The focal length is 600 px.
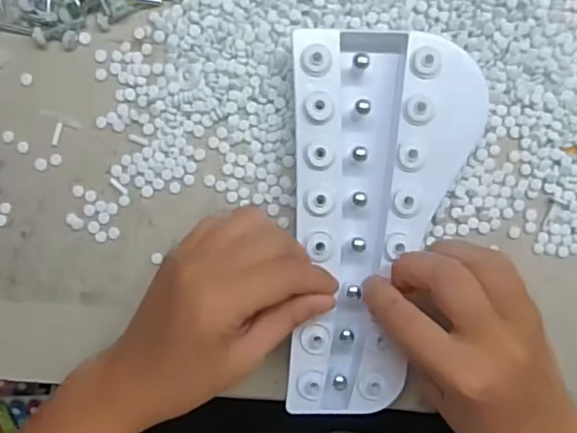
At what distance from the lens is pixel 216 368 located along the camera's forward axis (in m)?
0.313

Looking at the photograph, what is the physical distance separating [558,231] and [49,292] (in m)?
0.330

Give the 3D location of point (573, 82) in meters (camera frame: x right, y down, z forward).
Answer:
(0.182, -0.085, 0.385)

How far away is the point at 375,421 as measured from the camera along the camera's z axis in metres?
0.500

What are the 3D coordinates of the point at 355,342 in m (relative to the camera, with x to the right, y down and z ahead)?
(0.041, 0.076, 0.366)

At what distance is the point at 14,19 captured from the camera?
38.2 centimetres

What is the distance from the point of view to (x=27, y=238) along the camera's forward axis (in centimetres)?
39.0

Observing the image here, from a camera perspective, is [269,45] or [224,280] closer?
[224,280]

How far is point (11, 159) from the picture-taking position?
1.274 feet

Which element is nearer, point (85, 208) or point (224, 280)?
point (224, 280)

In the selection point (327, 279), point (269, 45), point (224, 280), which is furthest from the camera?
point (269, 45)

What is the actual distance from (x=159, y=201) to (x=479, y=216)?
0.206 m

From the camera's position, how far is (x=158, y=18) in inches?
15.00

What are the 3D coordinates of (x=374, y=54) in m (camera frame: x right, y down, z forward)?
(0.053, -0.100, 0.371)

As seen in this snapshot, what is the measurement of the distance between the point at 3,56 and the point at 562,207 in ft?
1.216

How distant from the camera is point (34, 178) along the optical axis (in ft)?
1.272

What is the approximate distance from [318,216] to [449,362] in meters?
0.110

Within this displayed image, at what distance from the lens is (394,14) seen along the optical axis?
38.2 centimetres

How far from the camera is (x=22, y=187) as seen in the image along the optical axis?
38.8 centimetres

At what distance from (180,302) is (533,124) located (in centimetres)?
24.8

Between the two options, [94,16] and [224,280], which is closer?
[224,280]

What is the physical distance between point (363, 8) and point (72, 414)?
29.5cm

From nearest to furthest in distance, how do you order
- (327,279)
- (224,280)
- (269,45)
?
(224,280), (327,279), (269,45)
